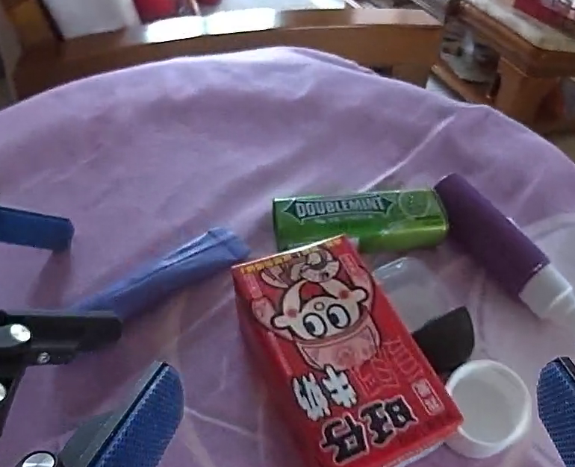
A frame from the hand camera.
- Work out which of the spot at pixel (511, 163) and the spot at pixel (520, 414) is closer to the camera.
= spot at pixel (520, 414)
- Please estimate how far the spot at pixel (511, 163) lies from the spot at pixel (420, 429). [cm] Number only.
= 20.4
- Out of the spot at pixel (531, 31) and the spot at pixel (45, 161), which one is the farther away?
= spot at pixel (531, 31)
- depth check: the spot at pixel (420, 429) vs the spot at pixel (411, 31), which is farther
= spot at pixel (411, 31)
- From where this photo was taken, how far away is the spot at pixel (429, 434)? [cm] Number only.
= 13.6
